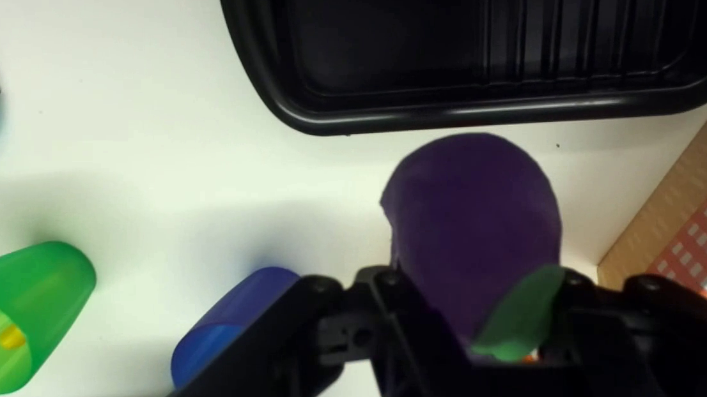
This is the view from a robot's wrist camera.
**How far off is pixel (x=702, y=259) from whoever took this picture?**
19.2 cm

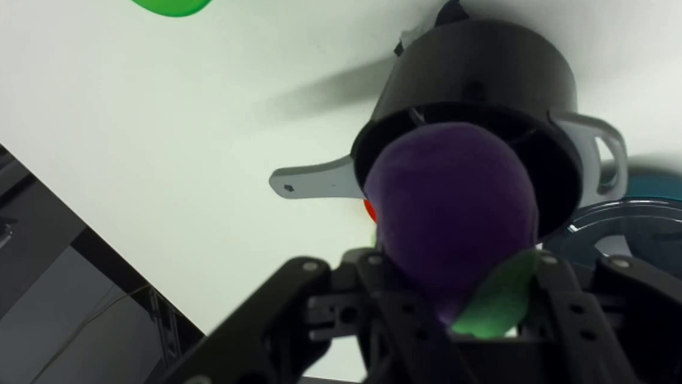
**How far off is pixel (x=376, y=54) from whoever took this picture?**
28.8 cm

